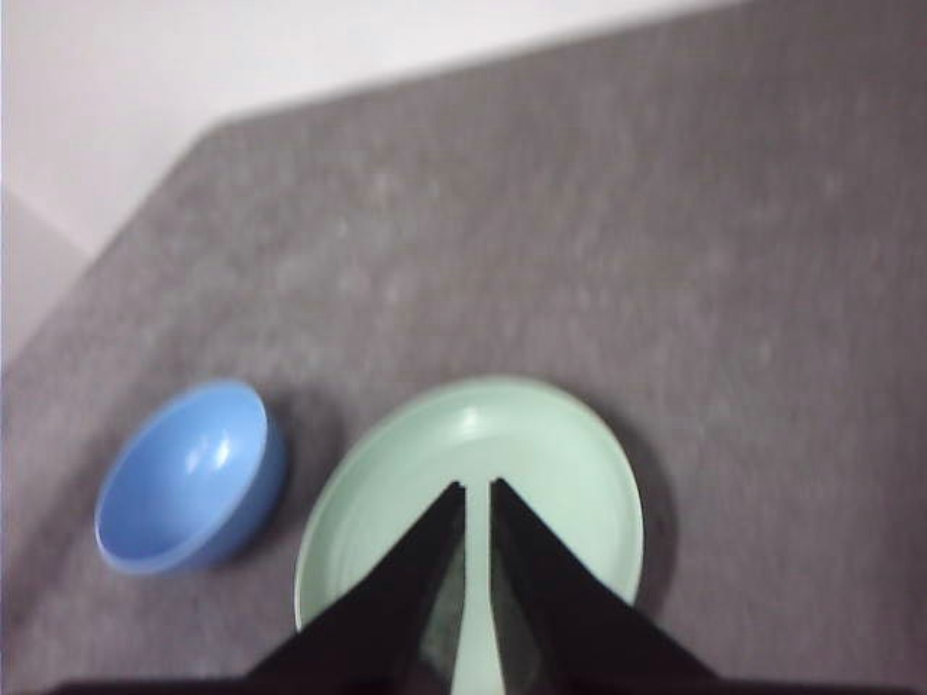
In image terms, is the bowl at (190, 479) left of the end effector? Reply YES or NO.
YES
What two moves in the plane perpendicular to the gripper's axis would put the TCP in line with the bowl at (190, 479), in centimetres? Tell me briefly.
You'd move 21.0 centimetres to the left and 19.5 centimetres down.
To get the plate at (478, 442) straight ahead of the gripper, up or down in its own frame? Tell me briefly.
It's down.
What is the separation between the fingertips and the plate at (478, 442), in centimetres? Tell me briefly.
About 28.0 centimetres.
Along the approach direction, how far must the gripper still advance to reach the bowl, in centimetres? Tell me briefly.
31.1 centimetres ahead.
